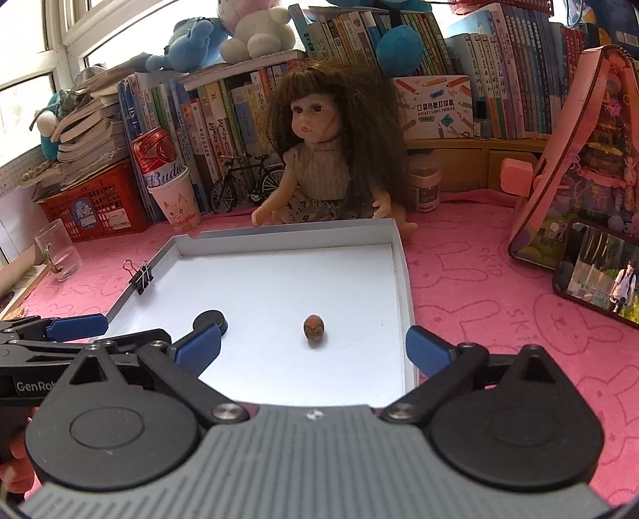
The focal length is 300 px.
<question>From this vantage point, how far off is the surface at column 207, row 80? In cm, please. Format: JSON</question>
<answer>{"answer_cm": 41.2}</answer>
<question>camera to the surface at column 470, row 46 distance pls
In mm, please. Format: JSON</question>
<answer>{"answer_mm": 316}</answer>
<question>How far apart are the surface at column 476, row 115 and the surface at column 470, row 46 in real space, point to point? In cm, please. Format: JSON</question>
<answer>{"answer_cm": 11.3}</answer>
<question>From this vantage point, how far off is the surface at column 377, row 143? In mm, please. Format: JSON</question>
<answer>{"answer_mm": 329}</answer>
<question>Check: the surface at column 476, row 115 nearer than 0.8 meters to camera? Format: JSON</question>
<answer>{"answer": true}</answer>
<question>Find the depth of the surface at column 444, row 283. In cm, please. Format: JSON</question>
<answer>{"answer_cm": 28.0}</answer>
